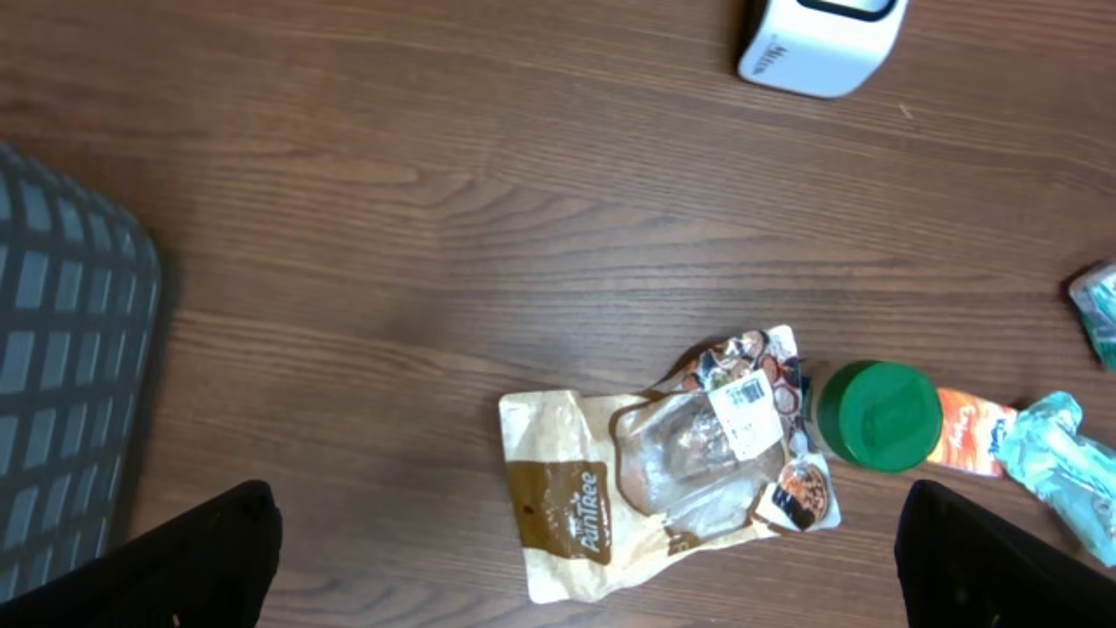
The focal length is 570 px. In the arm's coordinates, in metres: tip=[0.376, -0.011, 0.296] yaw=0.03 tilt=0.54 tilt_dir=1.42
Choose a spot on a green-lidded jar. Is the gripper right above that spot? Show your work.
Green-lidded jar: at (874, 410)
Going straight down, the gripper lands at: (513, 401)
Gap right in the picture ≈ 0.210 m
Gap up in the picture ≈ -0.001 m
Picture right, in the arm's axes = (cos(yaw), sin(yaw)) = (cos(0.03), sin(0.03)) = (1.000, 0.030)
Picture up, in the arm's axes = (-sin(yaw), cos(yaw)) = (-0.030, 1.000)
Move = gap right × picture right + gap up × picture up = 0.210 × (1.000, 0.030) + (-0.001) × (-0.030, 1.000) = (0.210, 0.005) m
Target = tip + move = (0.376, -0.011) + (0.210, 0.005) = (0.586, -0.006) m
Length of the move = √(0.210² + 0.005²) = 0.210 m
Lined up (within 0.02 m)? 0.210 ≥ 0.02, so no
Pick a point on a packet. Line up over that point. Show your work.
Packet: at (656, 477)
Going straight down, the gripper lands at: (513, 401)
Gap right in the picture ≈ 0.097 m
Gap up in the picture ≈ -0.051 m
Picture right, in the arm's axes = (cos(yaw), sin(yaw)) = (cos(0.03), sin(0.03)) = (1.000, 0.030)
Picture up, in the arm's axes = (-sin(yaw), cos(yaw)) = (-0.030, 1.000)
Move = gap right × picture right + gap up × picture up = 0.097 × (1.000, 0.030) + (-0.051) × (-0.030, 1.000) = (0.099, -0.048) m
Target = tip + move = (0.376, -0.011) + (0.099, -0.048) = (0.475, -0.059) m
Length of the move = √(0.099² + (-0.048)²) = 0.110 m
Lined up already (within 0.02 m)? 0.110 ≥ 0.02, so no
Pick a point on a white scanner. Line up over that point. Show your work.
White scanner: at (823, 40)
Going straight down, the gripper lands at: (513, 401)
Gap right in the picture ≈ 0.200 m
Gap up in the picture ≈ 0.239 m
Picture right, in the arm's axes = (cos(yaw), sin(yaw)) = (cos(0.03), sin(0.03)) = (1.000, 0.030)
Picture up, in the arm's axes = (-sin(yaw), cos(yaw)) = (-0.030, 1.000)
Move = gap right × picture right + gap up × picture up = 0.200 × (1.000, 0.030) + 0.239 × (-0.030, 1.000) = (0.193, 0.245) m
Target = tip + move = (0.376, -0.011) + (0.193, 0.245) = (0.569, 0.234) m
Length of the move = √(0.193² + 0.245²) = 0.312 m
Lined up already (within 0.02 m)? 0.312 ≥ 0.02, so no
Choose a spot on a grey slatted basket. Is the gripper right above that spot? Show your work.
Grey slatted basket: at (79, 259)
Going straight down, the gripper lands at: (513, 401)
Gap right in the picture ≈ -0.211 m
Gap up in the picture ≈ 0.072 m
Picture right, in the arm's axes = (cos(yaw), sin(yaw)) = (cos(0.03), sin(0.03)) = (1.000, 0.030)
Picture up, in the arm's axes = (-sin(yaw), cos(yaw)) = (-0.030, 1.000)
Move = gap right × picture right + gap up × picture up = -0.211 × (1.000, 0.030) + 0.072 × (-0.030, 1.000) = (-0.213, 0.066) m
Target = tip + move = (0.376, -0.011) + (-0.213, 0.066) = (0.163, 0.055) m
Length of the move = √((-0.213)² + 0.066²) = 0.223 m
Lined up (within 0.02 m)? 0.223 ≥ 0.02, so no
